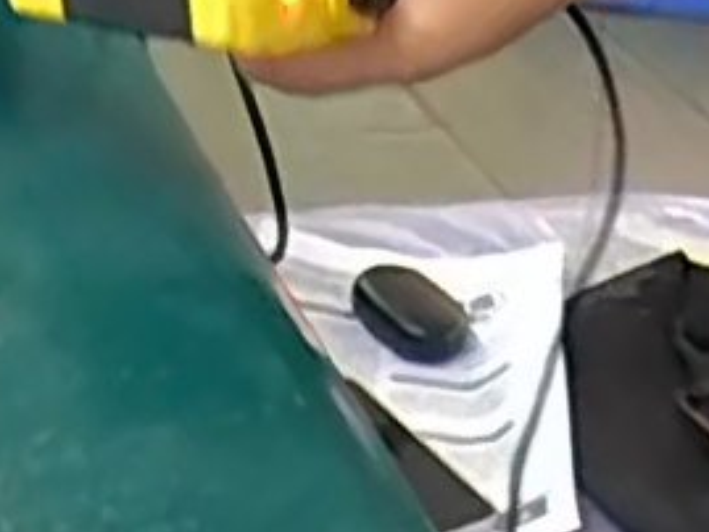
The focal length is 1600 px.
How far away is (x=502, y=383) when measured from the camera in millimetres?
990

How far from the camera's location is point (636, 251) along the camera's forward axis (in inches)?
48.50

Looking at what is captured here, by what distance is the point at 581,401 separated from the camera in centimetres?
96.2

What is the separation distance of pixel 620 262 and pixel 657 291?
0.15 meters

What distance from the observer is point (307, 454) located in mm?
340

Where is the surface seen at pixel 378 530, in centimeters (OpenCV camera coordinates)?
(0.5, 5.3, 31.9)

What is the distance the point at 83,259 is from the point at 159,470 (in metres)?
0.09

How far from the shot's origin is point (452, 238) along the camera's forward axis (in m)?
1.16

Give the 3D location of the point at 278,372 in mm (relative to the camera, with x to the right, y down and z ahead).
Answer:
(-18, 25, 368)

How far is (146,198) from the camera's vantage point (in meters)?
0.44

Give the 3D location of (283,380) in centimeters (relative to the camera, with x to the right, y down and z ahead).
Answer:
(-1.6, 2.6, 36.4)

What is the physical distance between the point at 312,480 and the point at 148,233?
4.56 inches

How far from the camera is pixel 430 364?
1.01 metres

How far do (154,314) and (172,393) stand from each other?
0.116ft

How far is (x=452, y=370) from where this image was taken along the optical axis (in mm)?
1009

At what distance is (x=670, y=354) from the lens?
3.341ft
